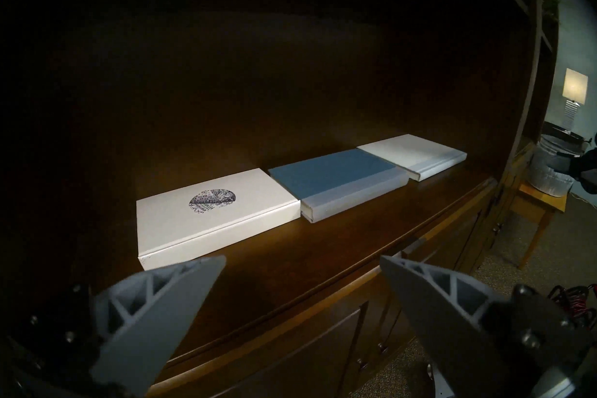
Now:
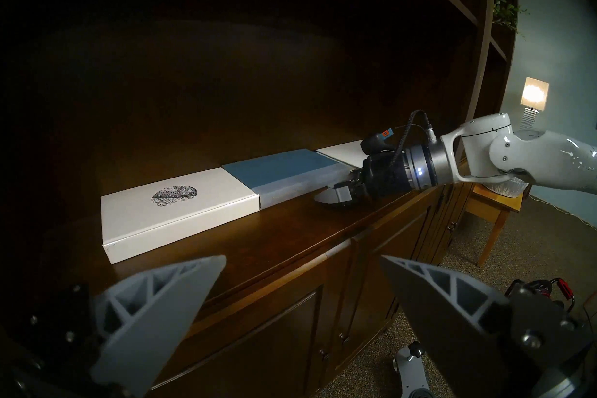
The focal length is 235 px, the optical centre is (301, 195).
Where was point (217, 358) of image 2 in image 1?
[257, 376]
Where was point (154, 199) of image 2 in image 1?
[191, 204]
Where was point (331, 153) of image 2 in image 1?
[378, 152]
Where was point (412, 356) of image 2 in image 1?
hidden
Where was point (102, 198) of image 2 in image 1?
[138, 202]
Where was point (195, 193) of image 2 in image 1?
[233, 198]
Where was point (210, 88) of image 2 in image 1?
[248, 85]
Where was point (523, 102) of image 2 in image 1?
[564, 94]
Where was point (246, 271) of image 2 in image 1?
[289, 289]
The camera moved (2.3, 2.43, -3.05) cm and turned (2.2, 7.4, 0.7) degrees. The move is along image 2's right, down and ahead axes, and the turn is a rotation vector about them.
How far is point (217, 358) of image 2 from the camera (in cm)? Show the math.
Match in image 1: (257, 376)
Lens distortion: too large to triangulate
Estimated depth ≈ 27.2 cm
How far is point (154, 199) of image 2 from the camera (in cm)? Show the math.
Match in image 1: (191, 204)
Lens distortion: too large to triangulate
Estimated depth ≈ 36.8 cm
